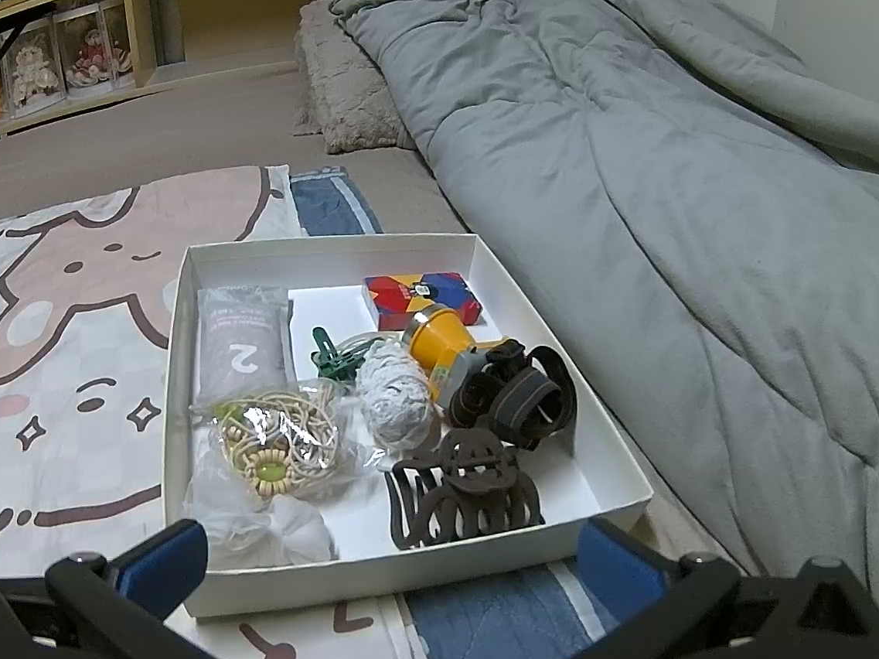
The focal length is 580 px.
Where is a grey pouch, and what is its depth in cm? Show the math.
Location: (245, 324)
Edge pixels: (199, 348), (290, 342)
Size in pixels = sqrt((290 - 199)**2 + (348 - 342)**2) = 91 px
True size ~ 7.0 cm
Depth = focal length * true size / size in pixels = 580 * 7.0 / 91 = 44.6 cm
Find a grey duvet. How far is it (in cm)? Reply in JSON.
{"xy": [769, 264], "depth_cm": 31.1}
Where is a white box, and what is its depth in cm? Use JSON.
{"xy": [584, 471], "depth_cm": 37.0}
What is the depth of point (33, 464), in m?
0.365
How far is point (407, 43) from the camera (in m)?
0.712
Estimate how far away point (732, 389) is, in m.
0.319
